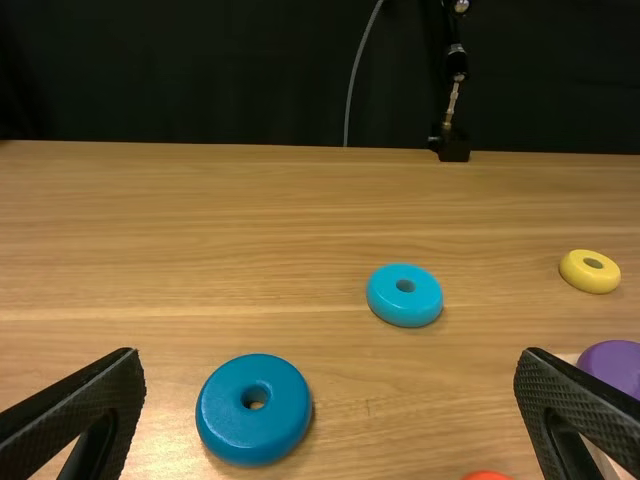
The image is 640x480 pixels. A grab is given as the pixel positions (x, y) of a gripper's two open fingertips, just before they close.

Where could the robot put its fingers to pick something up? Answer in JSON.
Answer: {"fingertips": [[354, 287], [453, 314]]}

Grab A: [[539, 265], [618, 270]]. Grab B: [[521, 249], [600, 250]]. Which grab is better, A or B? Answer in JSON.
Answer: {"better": "A", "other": "misses"}

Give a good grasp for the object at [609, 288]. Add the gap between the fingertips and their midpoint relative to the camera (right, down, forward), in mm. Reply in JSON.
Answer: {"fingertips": [[547, 259], [628, 295]], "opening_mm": 70, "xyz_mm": [248, 37, 365]}

